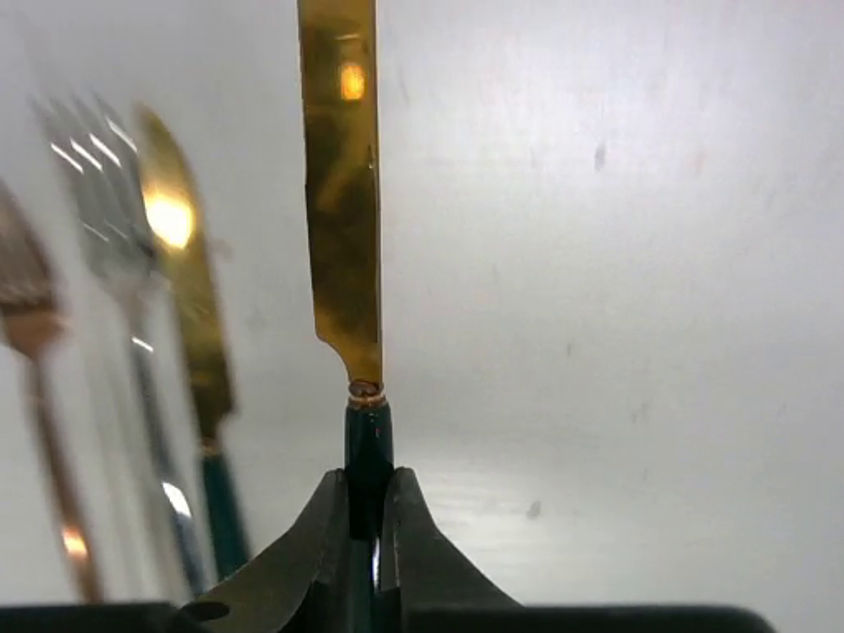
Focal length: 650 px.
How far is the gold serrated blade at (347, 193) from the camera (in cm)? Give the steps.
Actual size ≈ 1.2 cm
Endpoints: (306, 195), (377, 193)
Size in the image = √((377 − 306)² + (195 − 193)²) = 71 px
Distance = focal length × actual size / size in the image = 650 × 1.2 / 71 = 11.0 cm
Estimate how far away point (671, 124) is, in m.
0.216
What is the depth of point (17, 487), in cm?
24.5
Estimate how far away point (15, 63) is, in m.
0.215
